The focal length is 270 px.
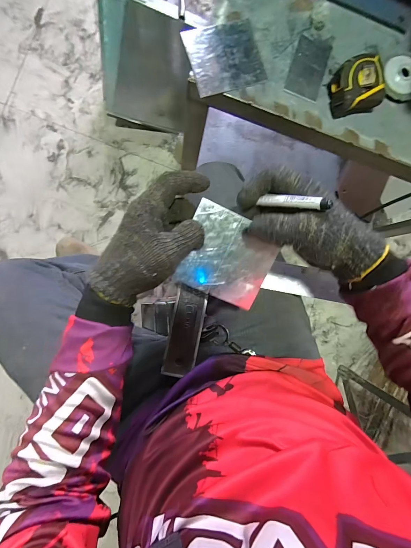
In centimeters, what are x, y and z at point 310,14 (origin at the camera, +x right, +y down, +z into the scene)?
(16.4, -40.3, 42.0)

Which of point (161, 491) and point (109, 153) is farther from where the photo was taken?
point (109, 153)

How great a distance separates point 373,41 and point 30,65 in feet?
3.172

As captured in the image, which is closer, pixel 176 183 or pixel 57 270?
pixel 176 183

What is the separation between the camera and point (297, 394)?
1.059ft

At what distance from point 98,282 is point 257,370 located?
0.226 meters

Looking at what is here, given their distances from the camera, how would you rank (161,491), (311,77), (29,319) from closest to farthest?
(161,491) < (29,319) < (311,77)

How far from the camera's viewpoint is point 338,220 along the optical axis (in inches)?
10.09

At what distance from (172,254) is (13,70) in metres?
1.026

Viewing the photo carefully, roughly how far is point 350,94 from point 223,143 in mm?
455

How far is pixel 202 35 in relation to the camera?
0.396 m

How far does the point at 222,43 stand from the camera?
40.1cm

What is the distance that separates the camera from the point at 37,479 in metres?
0.238

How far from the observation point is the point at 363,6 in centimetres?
42.4

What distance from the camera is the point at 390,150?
43.6cm

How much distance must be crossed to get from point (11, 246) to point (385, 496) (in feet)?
3.373

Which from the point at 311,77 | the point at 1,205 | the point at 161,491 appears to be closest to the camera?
the point at 161,491

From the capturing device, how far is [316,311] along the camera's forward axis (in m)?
0.978

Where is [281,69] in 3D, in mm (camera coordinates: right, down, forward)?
(117, -314, 414)

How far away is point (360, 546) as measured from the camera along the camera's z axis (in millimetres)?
153

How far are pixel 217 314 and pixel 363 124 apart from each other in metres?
0.384

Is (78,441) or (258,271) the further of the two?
(258,271)

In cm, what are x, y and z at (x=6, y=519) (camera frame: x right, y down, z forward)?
(-16.6, 20.4, 22.5)
